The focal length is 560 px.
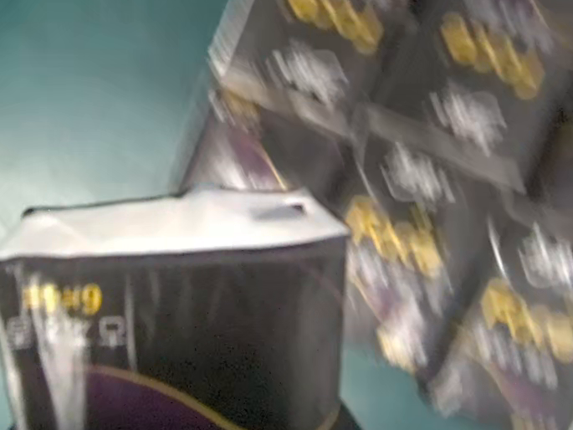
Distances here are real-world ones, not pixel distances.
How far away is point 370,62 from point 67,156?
10.9 cm

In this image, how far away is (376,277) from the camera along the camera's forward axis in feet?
0.627

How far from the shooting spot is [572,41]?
0.569 feet

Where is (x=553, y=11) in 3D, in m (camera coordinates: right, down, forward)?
(0.071, -0.054, 0.170)

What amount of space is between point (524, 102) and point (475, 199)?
0.097 ft

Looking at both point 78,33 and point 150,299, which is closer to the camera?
point 150,299

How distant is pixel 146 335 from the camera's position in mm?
64

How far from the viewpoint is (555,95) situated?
0.179 meters

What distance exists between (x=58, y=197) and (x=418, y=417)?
14.8cm

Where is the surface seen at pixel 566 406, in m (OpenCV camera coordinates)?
(0.083, 0.053, 0.212)

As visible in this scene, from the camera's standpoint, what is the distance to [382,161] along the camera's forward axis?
18.1 centimetres

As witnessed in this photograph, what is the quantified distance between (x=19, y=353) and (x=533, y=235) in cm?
16.7

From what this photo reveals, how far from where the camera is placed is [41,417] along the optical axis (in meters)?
0.064

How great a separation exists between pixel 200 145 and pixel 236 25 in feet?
0.122

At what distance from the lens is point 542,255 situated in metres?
0.197

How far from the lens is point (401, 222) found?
0.186 m

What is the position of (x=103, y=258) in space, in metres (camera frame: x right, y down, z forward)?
(-0.021, 0.005, 0.062)

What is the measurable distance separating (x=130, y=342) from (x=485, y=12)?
144 millimetres

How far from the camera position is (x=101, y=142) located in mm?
194
